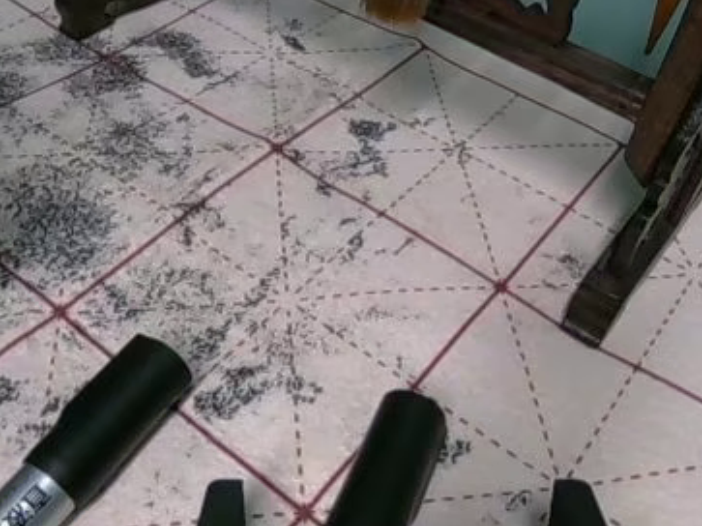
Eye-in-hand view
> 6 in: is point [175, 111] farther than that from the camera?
Yes
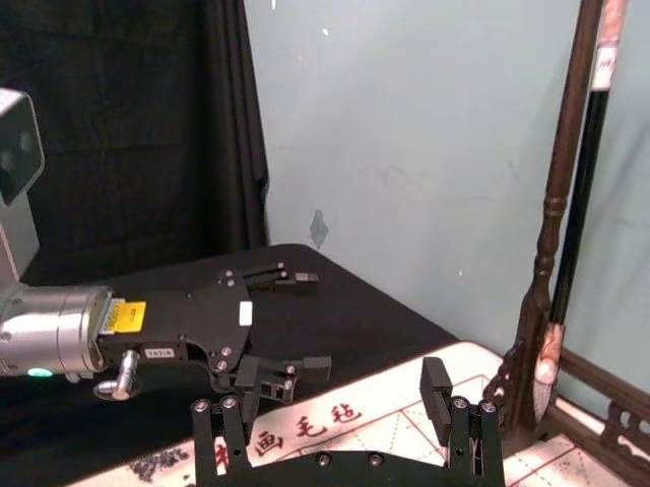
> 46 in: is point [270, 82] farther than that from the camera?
No
